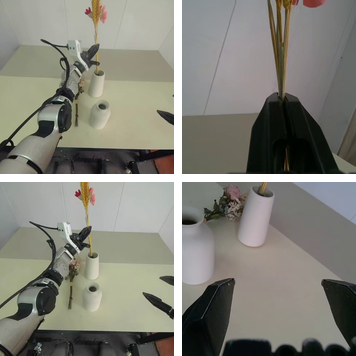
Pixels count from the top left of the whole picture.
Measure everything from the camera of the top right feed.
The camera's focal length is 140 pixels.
The photo places the point at column 199, row 39 at a depth of forty-seven centimetres.
In this image, the depth of the point at column 297, row 119 is roughly seven centimetres.
The distance between the camera and the point at column 193, row 33 comes out to forty-five centimetres.
Between the point at column 236, row 23 and the point at column 186, row 45, the nearer to the camera turns out to be the point at column 186, row 45.
